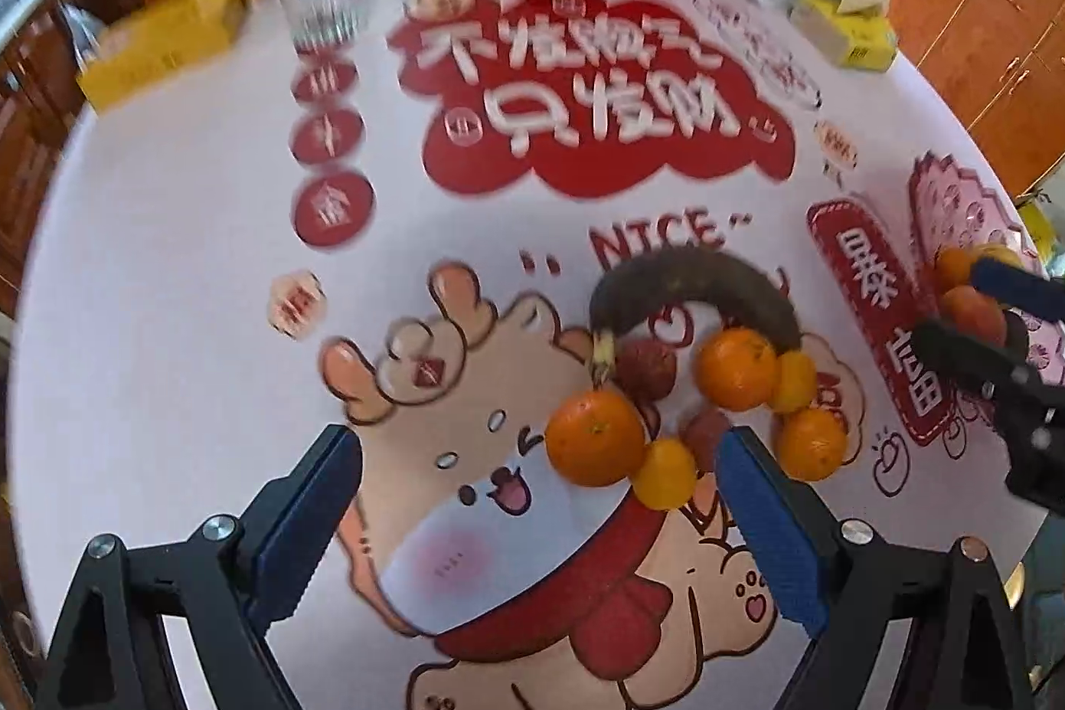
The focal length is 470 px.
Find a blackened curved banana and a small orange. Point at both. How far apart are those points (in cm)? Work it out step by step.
Blackened curved banana: pixel (686, 273), depth ≈ 24.9 cm
Small orange: pixel (596, 432), depth ≈ 19.9 cm
Offset in the image plane ≈ 9.2 cm
Depth offset = 24.9 - 19.9 = 5.0 cm
Straight-line distance = √(offset in the image plane² + depth offset²) = √(9.2² + 5.0²) = 10.5 cm
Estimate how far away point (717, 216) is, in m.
0.304
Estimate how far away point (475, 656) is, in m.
0.179
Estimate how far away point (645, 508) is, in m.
0.219
